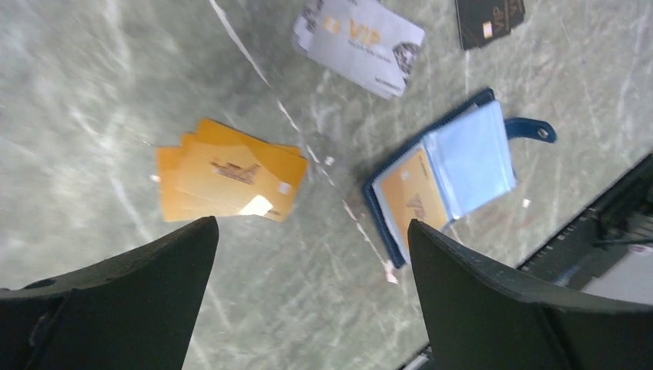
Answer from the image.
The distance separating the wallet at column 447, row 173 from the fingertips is 199 millimetres.
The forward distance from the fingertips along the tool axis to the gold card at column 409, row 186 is 102 millimetres.
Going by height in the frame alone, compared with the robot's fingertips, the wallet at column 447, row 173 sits higher.
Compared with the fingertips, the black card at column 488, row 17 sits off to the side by 143 millimetres right.
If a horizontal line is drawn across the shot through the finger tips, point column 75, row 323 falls below it.
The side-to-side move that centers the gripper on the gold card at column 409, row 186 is 77 millimetres right.
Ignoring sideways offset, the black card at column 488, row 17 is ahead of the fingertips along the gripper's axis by 210 millimetres.
